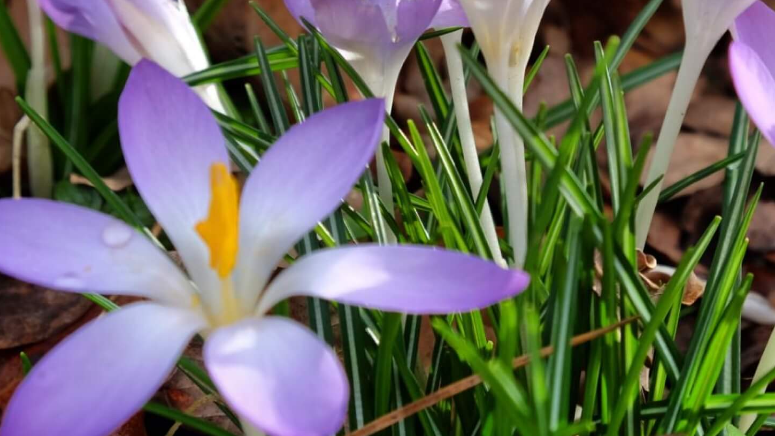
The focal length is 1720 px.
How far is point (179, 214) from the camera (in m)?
0.27
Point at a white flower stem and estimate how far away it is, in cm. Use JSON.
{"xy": [36, 87], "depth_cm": 38.8}
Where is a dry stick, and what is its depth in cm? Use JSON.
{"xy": [386, 423], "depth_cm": 28.6}
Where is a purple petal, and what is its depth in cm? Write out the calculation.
Pixel: (397, 280)
Endpoints: (276, 278), (527, 282)
Span in pixels = sqrt((527 - 276)^2 + (282 - 278)^2) = 251 px
True span ≈ 3.6 cm
Depth = focal length * true span / span in pixels = 1720 * 3.6 / 251 = 24.7 cm
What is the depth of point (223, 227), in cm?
25.5
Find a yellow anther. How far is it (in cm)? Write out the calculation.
Pixel: (222, 221)
Endpoints: (222, 163), (222, 277)
Span in pixels = 277 - 163 = 114 px
True span ≈ 1.7 cm
Depth = focal length * true span / span in pixels = 1720 * 1.7 / 114 = 25.6 cm
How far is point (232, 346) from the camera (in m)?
0.24
